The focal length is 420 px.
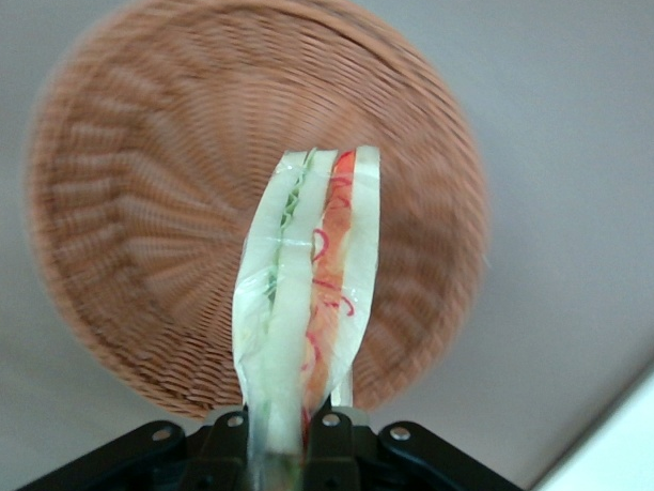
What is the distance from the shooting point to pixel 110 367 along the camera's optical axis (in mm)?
294

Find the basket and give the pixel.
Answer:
(143,206)

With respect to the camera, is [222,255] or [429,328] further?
[222,255]

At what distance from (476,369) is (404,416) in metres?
0.074

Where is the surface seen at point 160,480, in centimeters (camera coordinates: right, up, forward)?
(-4.2, -5.9, 10.3)

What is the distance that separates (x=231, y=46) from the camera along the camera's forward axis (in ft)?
0.841

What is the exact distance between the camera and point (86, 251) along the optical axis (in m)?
0.294

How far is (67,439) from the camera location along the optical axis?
394 millimetres

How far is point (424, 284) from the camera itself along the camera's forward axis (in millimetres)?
289

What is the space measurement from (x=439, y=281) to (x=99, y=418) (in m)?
0.338

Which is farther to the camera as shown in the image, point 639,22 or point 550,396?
point 550,396

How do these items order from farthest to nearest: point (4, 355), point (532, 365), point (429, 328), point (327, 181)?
point (4, 355) → point (532, 365) → point (429, 328) → point (327, 181)

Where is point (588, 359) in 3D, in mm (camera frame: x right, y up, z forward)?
(209, -91, 327)

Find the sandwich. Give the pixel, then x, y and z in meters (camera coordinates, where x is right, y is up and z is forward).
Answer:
(308, 303), at (-0.006, -0.019, 0.134)

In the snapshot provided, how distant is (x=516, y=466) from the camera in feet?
1.182

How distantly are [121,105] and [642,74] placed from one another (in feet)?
1.108

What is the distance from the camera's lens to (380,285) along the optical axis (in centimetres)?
31.3

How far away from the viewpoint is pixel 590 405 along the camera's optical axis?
337 millimetres

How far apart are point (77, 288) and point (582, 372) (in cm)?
39.1
